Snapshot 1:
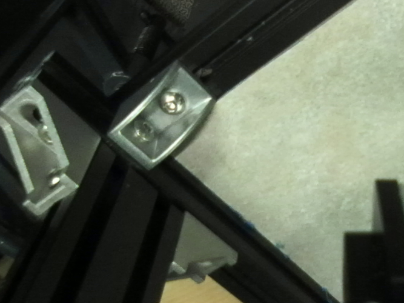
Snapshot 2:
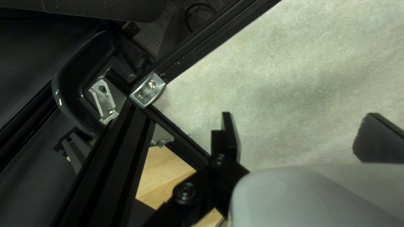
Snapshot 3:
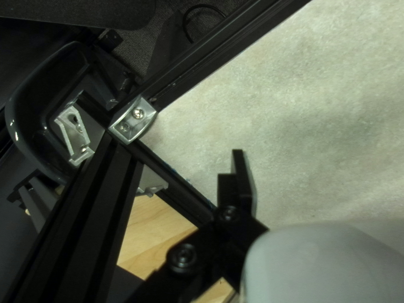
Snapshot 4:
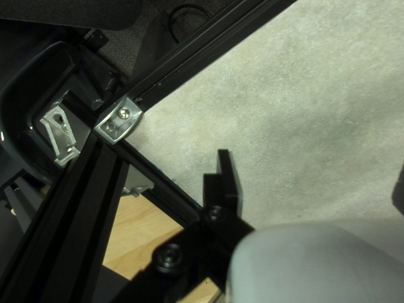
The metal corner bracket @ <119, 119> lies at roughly 22 centimetres from the camera.
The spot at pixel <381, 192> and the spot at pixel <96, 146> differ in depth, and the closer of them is the spot at pixel <96, 146>.
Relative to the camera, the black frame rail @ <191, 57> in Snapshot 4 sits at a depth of 21 centimetres.
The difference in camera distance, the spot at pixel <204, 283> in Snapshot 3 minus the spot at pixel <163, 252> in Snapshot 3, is -25 centimetres.
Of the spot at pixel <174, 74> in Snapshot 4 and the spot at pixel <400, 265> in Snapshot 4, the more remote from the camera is the spot at pixel <174, 74> in Snapshot 4.
